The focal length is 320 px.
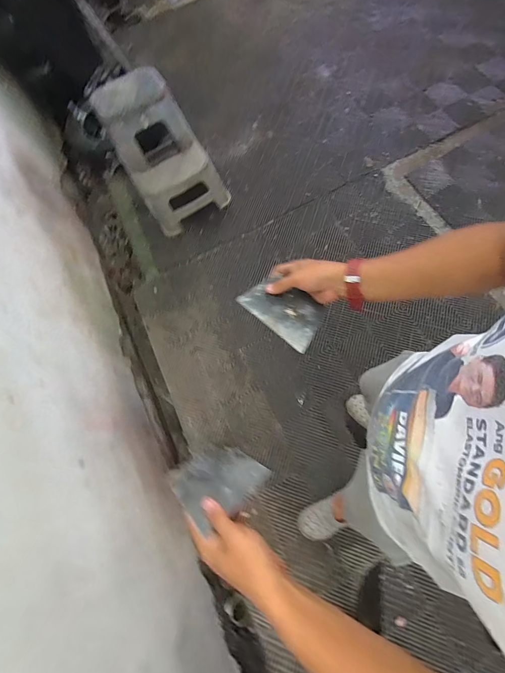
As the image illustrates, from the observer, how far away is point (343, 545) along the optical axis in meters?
1.336

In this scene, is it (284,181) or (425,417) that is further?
(284,181)

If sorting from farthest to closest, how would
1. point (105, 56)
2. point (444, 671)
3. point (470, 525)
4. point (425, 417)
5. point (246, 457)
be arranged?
point (105, 56)
point (444, 671)
point (246, 457)
point (425, 417)
point (470, 525)

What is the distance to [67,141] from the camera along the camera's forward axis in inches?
80.47

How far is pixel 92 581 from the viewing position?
92.8cm

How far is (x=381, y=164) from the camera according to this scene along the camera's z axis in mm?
1777

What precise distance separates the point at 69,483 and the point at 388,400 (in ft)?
2.958

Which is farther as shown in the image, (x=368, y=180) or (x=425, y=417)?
(x=368, y=180)

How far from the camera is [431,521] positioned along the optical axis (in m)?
0.320

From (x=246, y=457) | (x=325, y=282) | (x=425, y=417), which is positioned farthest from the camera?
(x=246, y=457)

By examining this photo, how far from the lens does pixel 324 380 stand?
4.960 ft

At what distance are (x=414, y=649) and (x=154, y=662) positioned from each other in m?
0.881

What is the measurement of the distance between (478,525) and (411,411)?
161 mm

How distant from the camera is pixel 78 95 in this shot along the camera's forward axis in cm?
202.5

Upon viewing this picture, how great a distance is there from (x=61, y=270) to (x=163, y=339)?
0.532 metres

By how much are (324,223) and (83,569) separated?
1699mm

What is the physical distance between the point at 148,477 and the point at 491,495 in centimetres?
129.0

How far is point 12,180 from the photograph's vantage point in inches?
55.15

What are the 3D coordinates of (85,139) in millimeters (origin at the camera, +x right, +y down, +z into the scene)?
(-1052, -1293, 2055)

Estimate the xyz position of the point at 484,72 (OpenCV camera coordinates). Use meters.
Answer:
(1.489, -1.703, 1.741)

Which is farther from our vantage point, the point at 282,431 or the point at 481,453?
the point at 282,431

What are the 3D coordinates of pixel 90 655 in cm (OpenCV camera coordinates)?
(-34.3, 68.5, 81.8)

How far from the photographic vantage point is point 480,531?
24.3 cm
